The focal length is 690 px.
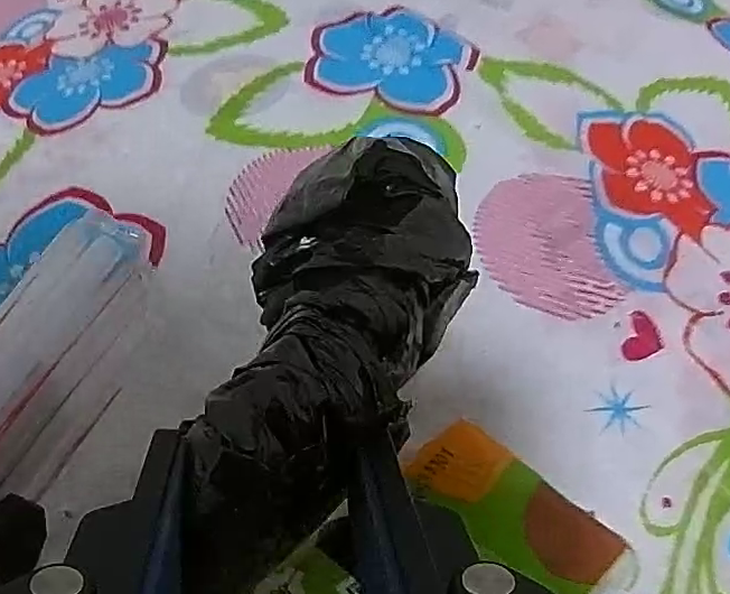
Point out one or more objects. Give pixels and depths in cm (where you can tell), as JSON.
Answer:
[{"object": "crumpled black plastic bag roll", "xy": [353, 272], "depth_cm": 12.1}, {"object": "green packet", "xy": [498, 518], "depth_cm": 14.2}, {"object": "clear roll", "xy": [40, 339]}]

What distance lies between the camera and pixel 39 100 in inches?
10.81

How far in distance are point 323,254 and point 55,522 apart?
0.346ft

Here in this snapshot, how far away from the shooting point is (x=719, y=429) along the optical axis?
183 mm

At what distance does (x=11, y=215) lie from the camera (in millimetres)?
230

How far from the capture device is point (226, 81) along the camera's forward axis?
0.278 m

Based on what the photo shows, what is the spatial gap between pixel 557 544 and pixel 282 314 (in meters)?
0.076

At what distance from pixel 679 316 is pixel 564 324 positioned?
41mm

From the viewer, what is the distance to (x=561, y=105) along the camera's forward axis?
271 mm

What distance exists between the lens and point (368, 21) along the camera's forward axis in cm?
30.8

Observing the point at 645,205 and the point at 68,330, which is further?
the point at 645,205

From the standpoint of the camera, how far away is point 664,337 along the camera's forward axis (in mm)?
202

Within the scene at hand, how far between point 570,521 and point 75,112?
9.66 inches

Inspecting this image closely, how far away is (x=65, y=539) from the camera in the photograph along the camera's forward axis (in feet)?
0.518

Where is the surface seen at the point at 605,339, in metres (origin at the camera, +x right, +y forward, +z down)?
(0.074, 0.202, 0.013)

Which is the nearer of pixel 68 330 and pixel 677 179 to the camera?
pixel 68 330

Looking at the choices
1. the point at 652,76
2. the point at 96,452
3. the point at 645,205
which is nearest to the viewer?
the point at 96,452

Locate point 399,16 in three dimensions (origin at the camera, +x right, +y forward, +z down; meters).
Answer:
(0.019, 0.312, -0.134)
